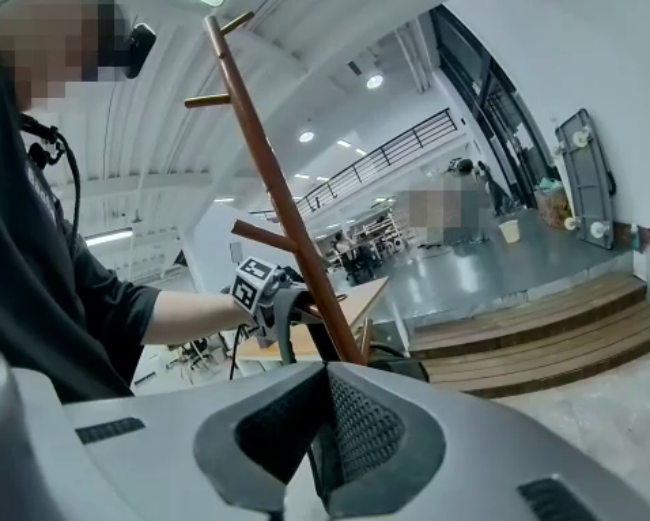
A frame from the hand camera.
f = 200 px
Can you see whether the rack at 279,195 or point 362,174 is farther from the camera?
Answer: Point 362,174
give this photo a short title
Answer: handling a coat rack in an open workspace
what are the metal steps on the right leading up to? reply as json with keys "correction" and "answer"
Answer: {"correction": "the steps look like wood, not metal", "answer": "a raised area with a grey, shiny floor"}
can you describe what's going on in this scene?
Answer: a person in a dark top is reaching toward a brown pole with pegs, with a device with black and white markers by their hand. behind them is a bright, open indoor space with a high white ceiling, a railing up above and some steps to a raised floor. a grey gripper fills the bottom of the view.
